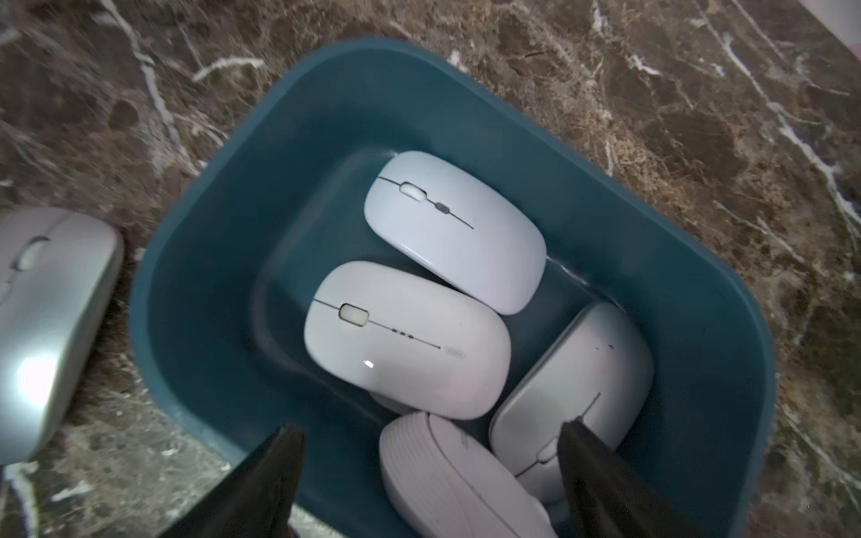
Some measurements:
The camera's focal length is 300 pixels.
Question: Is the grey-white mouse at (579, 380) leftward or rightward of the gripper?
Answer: Right for the grey-white mouse at (579, 380).

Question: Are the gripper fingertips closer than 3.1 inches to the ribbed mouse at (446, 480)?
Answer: Yep.

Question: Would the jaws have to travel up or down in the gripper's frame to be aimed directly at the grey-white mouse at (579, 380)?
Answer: Go down.

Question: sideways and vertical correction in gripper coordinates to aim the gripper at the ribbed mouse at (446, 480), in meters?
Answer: Move 0.007 meters right and 0.032 meters down.

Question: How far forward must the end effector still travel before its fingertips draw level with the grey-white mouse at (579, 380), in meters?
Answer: Approximately 0.055 meters.

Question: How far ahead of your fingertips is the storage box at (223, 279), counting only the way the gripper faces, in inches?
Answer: 2.3 inches or so.

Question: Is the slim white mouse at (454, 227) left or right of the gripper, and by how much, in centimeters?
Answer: 1.3 centimeters right or so.

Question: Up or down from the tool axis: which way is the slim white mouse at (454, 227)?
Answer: It's up.

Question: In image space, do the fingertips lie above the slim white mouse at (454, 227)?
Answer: Nope.

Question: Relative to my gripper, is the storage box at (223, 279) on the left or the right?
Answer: Left, that's it.

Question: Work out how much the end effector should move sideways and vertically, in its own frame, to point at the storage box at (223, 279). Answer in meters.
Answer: Shift 0.094 meters left and 0.023 meters up.

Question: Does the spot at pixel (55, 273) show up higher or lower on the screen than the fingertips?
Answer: In the image, the spot at pixel (55, 273) appears higher than the fingertips.

